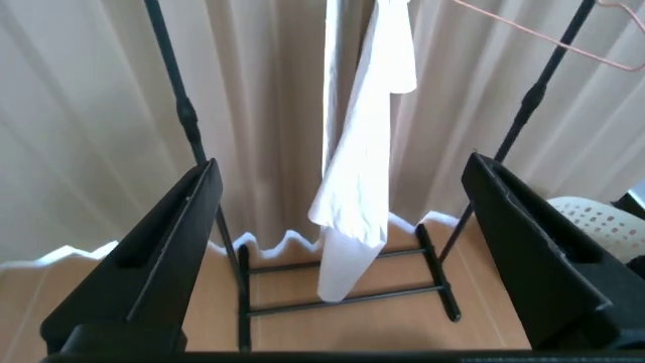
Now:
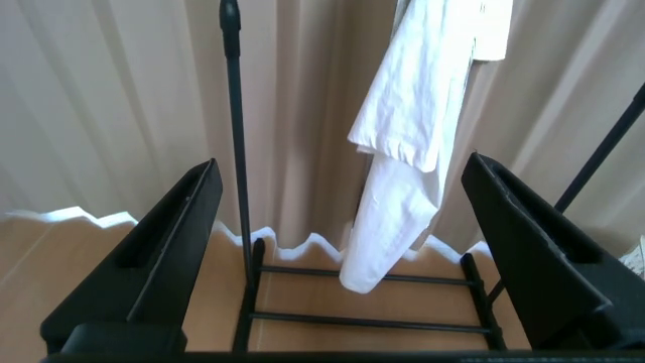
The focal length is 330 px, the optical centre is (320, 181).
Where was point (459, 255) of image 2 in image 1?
[413, 227]
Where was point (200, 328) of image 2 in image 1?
[206, 332]
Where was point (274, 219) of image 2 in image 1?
[252, 228]
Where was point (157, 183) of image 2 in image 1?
[139, 216]
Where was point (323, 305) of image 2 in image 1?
[306, 292]
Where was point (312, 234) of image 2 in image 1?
[288, 231]
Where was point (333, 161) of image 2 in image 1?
[293, 177]
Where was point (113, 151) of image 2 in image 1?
[92, 198]
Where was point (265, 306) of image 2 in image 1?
[258, 303]
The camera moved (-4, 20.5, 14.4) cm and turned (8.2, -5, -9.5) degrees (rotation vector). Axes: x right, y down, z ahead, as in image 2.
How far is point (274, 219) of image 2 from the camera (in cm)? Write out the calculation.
Same point in image 1: (252, 228)
Lens distortion: small
Corrected for the turn = (252, 228) rotated by (-8.2, 5, 9.5) degrees = (269, 266)
Shift in y = 266 - 219 = 47 px
Pixels from centre = 266 - 181 = 85 px
Depth = (focal length * move down - pixels from centre * move ahead) / shift = (330 * 20.5 - 85 * 14.4) / 47 = (6765 - 1224) / 47 = 5541 / 47 = 117.9 cm
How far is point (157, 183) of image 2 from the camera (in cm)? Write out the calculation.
Same point in image 1: (139, 216)
Lens distortion: small
Corrected for the turn = (139, 216) rotated by (-8.2, 5, 9.5) degrees = (165, 234)
Shift in y = 234 - 183 = 51 px
Pixels from centre = 234 - 181 = 53 px
Depth = (focal length * move down - pixels from centre * move ahead) / shift = (330 * 20.5 - 53 * 14.4) / 51 = (6765 - 763.2) / 51 = 6001.8 / 51 = 117.7 cm
